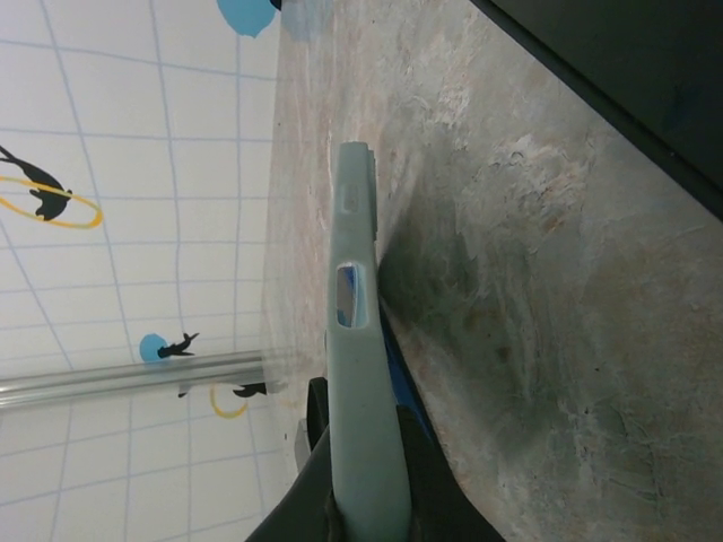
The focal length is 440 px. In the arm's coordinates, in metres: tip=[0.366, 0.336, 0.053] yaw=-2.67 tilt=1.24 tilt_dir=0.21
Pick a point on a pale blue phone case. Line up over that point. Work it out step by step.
Pale blue phone case: pixel (356, 339)
Where the gripper would land: (540, 398)
Offset right in the picture ~ 0.004 m
Offset up in the picture ~ 0.024 m
Picture right, in the arm's axes = (cos(yaw), sin(yaw)) = (cos(-2.67), sin(-2.67)) = (-0.891, -0.454)
Picture up, in the arm's axes = (-sin(yaw), cos(yaw)) = (0.454, -0.891)
Move = offset right * picture right + offset up * picture up = 0.004 * (-0.891, -0.454) + 0.024 * (0.454, -0.891) = (0.007, -0.023) m
New position = tip + move = (0.366, 0.336) + (0.007, -0.023) = (0.373, 0.313) m
Distance to move = sqrt(0.007**2 + (-0.023)**2) = 0.024 m
Lined up before moving (within 0.02 m)? 0.024 >= 0.02, so no
